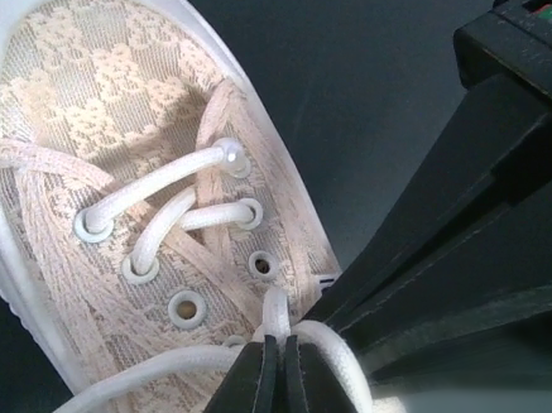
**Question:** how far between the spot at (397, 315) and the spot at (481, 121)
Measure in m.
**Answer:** Estimated: 0.043 meters.

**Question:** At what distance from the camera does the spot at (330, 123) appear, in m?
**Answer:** Roughly 0.223 meters.

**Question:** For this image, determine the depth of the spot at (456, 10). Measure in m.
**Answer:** It's 0.284 meters away.

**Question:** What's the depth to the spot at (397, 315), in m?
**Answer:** Roughly 0.096 meters from the viewpoint.

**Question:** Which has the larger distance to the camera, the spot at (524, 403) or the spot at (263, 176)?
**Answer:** The farther one is the spot at (524, 403).

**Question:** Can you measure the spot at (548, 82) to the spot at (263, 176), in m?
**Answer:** About 0.079 meters apart.

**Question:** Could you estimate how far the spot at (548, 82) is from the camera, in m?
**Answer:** It's 0.095 meters away.

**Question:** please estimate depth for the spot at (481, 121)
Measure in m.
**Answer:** It's roughly 0.100 meters from the lens.

